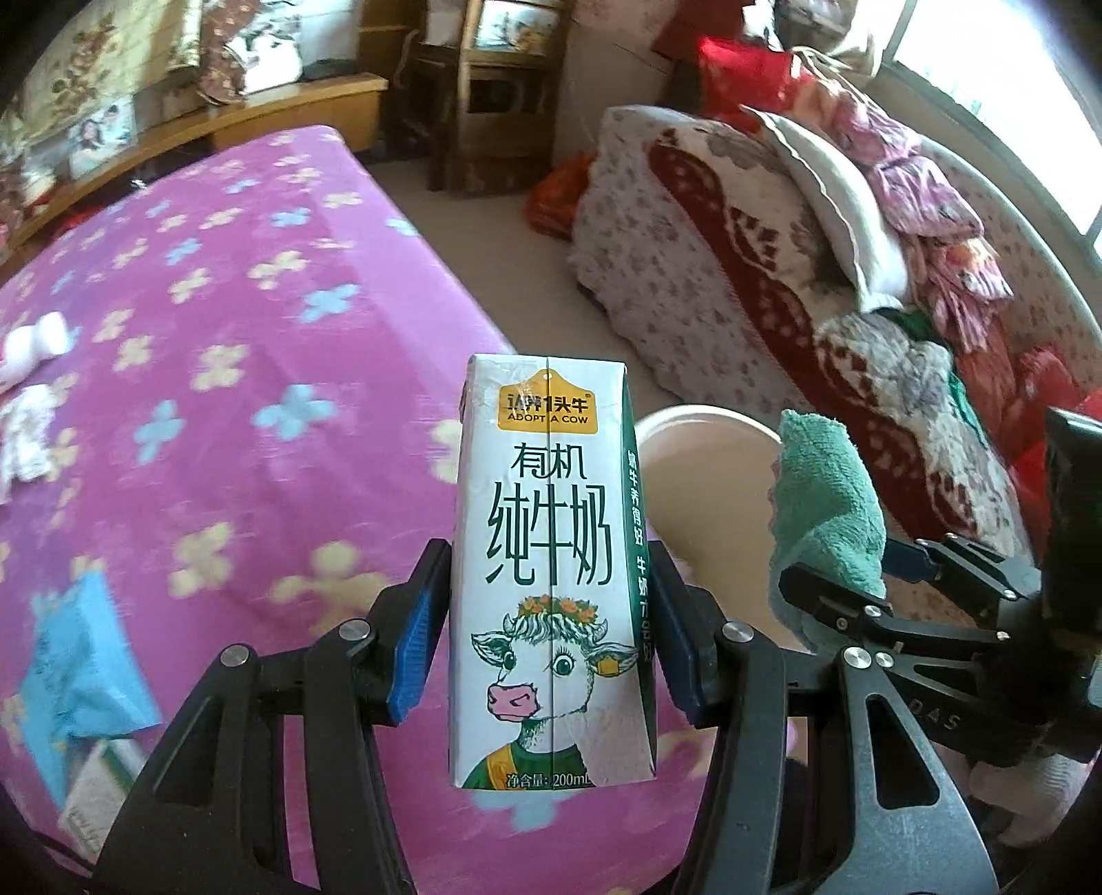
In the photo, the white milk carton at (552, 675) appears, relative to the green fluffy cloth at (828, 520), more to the left.
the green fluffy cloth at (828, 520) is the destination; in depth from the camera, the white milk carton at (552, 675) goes farther
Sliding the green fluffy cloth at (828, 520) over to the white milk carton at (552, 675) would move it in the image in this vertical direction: down.
